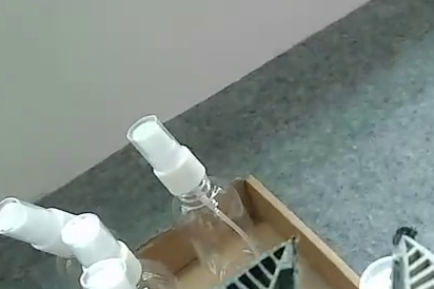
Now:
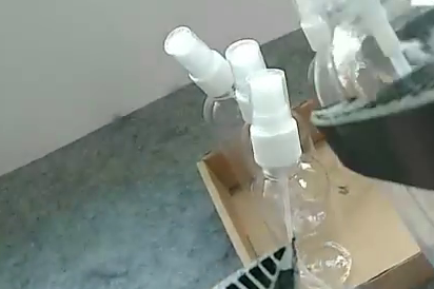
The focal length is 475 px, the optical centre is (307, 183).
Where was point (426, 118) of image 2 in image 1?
on the gripper
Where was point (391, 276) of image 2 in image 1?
out of view
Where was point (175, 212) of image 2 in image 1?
out of view
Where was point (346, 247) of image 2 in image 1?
out of view
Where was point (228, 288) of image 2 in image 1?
on the gripper
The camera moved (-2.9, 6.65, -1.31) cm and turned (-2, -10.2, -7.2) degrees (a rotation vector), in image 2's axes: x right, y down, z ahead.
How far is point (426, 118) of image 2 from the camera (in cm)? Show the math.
Same point in image 1: it moves with the camera, so can't triangulate
Depth by eye ≈ 7.8 cm
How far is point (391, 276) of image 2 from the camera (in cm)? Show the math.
Same point in image 1: out of view, so can't triangulate
Depth by eye ≈ 25.6 cm
